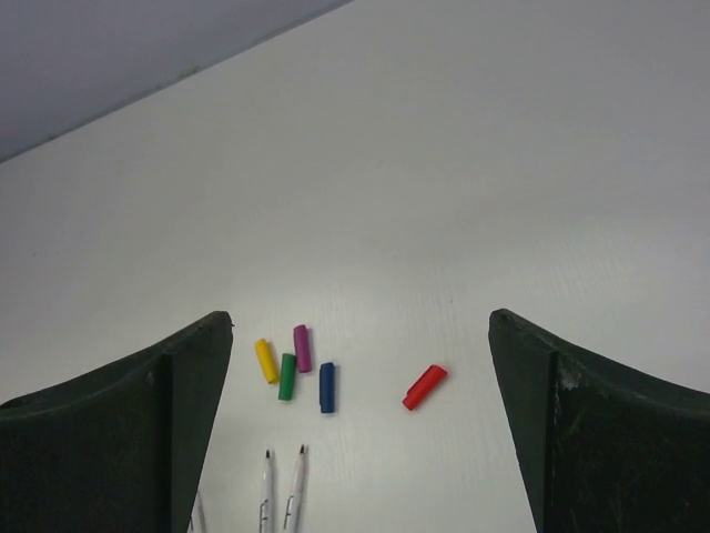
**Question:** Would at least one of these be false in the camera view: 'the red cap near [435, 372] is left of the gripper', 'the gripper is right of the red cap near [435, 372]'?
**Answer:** yes

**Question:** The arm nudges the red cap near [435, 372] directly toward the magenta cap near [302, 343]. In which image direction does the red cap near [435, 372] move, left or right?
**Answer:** left

